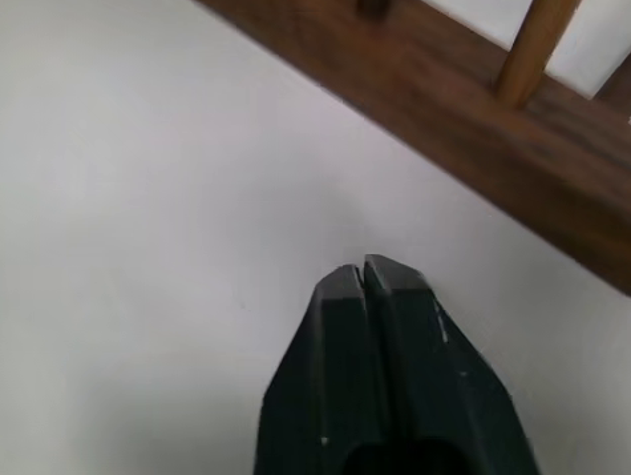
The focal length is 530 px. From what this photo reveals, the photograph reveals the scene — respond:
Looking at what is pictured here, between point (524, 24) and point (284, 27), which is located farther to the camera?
point (284, 27)

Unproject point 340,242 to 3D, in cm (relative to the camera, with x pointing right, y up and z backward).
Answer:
(0.5, -0.1, -11.0)

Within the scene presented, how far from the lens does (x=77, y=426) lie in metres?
0.094

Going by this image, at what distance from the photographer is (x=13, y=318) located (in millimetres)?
103

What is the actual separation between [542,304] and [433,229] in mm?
26

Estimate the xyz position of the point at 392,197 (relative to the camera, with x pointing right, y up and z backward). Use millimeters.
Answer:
(17, 9, -114)

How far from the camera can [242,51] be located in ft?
0.443

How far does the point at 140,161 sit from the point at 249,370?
55mm

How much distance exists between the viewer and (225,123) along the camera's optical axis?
124 mm

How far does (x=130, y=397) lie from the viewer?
9.7 cm

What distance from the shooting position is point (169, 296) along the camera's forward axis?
0.106 meters

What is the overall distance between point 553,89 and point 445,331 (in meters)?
0.065

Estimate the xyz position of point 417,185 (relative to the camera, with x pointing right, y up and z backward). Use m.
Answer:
(0.022, 0.011, -0.116)

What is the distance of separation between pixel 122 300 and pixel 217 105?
51 millimetres

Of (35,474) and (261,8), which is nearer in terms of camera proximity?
(35,474)

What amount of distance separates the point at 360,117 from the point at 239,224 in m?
0.039

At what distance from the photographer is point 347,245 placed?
4.30 inches

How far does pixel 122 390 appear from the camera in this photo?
0.097 metres

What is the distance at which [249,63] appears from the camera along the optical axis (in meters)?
0.133
